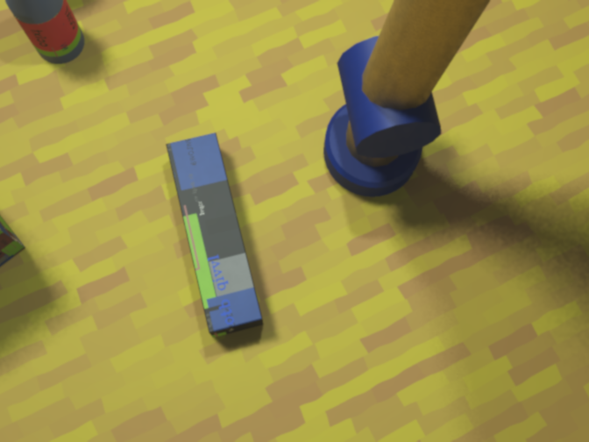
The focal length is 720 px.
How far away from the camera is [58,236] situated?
2.221 ft

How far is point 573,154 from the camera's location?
710mm

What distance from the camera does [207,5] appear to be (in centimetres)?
74.6

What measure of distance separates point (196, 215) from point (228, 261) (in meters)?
0.05

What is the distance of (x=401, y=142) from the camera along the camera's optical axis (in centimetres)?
58.1

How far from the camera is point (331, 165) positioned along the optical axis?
0.67 m

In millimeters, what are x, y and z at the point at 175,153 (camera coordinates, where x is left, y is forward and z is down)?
(108, 660, -61)

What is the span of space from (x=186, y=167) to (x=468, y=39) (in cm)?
32.2

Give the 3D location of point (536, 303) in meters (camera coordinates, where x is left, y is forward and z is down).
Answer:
(-0.226, 0.668, 0.077)

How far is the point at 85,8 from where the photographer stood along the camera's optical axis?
743 millimetres

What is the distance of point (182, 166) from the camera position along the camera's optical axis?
0.66 m

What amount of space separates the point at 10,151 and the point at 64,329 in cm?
18.3

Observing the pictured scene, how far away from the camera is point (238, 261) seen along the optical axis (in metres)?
0.63

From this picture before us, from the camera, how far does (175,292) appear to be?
0.67 metres

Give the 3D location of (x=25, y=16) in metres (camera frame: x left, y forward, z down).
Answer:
(0.237, 0.641, -0.181)
